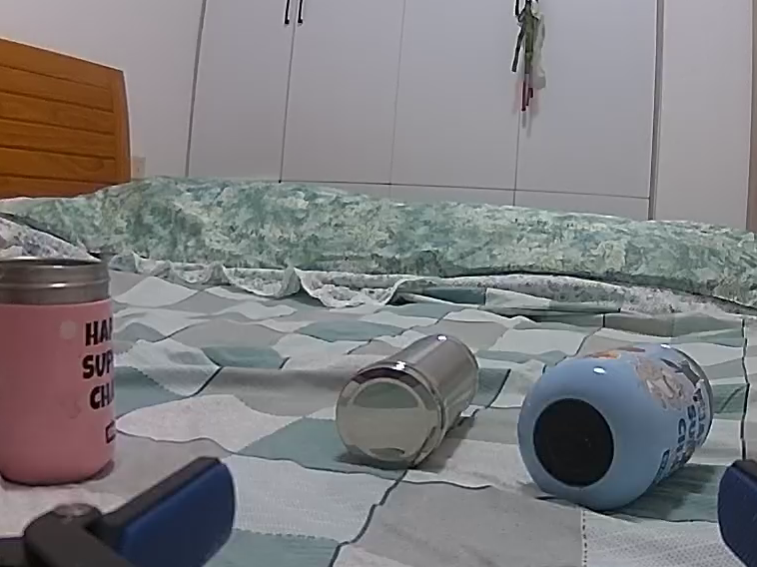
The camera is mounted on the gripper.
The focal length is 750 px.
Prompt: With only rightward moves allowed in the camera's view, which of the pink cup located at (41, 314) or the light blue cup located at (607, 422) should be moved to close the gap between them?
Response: the pink cup

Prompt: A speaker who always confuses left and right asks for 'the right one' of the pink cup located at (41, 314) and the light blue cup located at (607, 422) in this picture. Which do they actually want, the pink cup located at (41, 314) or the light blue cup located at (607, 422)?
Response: the pink cup

